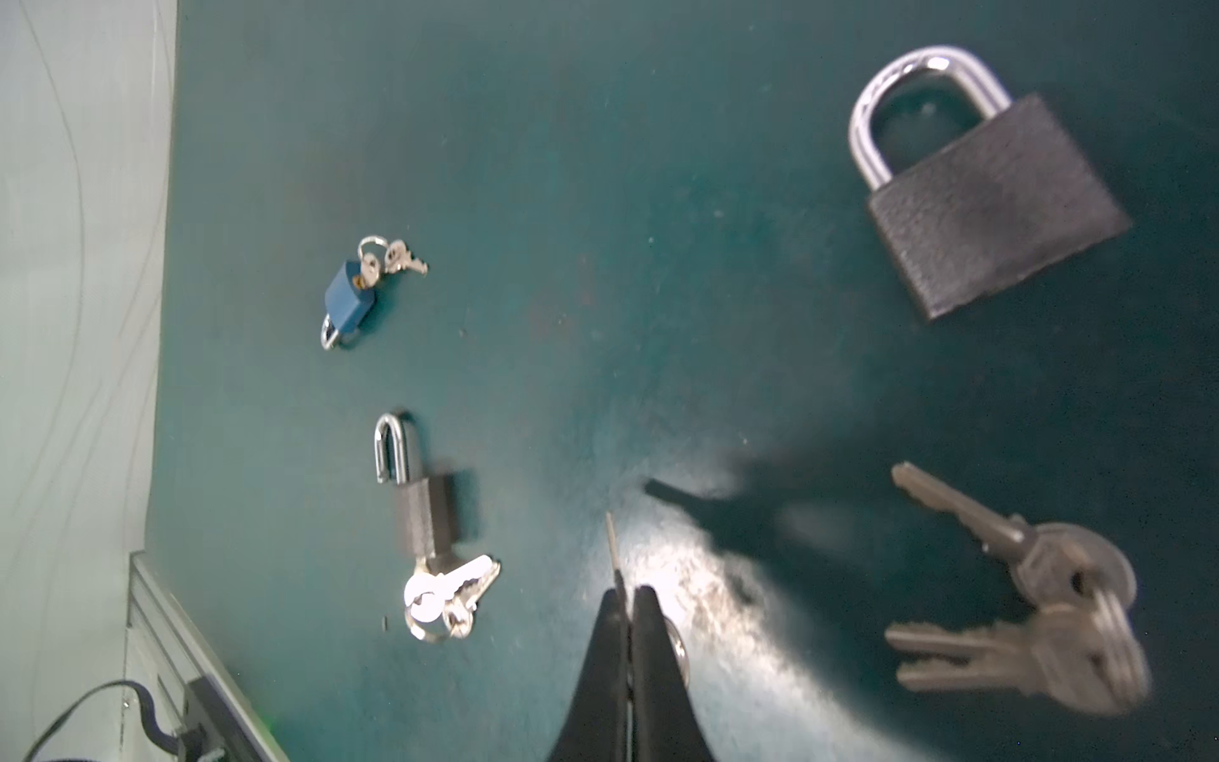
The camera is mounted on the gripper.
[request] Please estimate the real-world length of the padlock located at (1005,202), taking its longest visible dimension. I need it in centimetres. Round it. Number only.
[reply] 5
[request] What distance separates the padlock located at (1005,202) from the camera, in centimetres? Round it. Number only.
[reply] 8
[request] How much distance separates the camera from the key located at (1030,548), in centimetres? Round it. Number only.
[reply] 8
